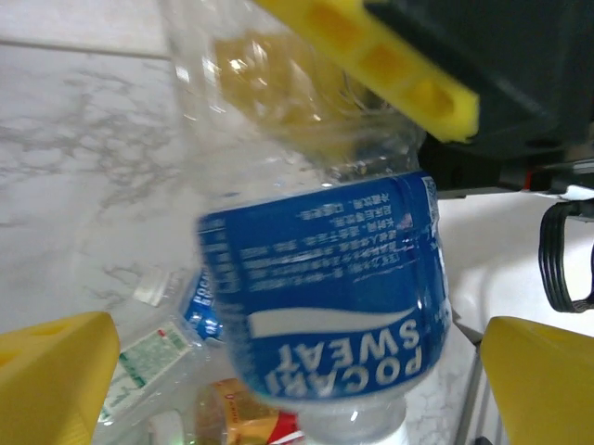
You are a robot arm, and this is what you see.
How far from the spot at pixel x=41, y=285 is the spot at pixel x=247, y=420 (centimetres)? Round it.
20
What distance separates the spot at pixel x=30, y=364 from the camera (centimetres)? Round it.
7
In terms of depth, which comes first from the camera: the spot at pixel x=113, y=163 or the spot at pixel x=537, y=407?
spot at pixel x=537, y=407
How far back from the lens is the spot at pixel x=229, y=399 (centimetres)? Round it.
26
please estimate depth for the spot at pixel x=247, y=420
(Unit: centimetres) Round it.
26
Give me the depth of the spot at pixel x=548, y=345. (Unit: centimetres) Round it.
7
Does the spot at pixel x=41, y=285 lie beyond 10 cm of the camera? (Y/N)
Y.
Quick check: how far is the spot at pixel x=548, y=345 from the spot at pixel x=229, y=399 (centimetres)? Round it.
24
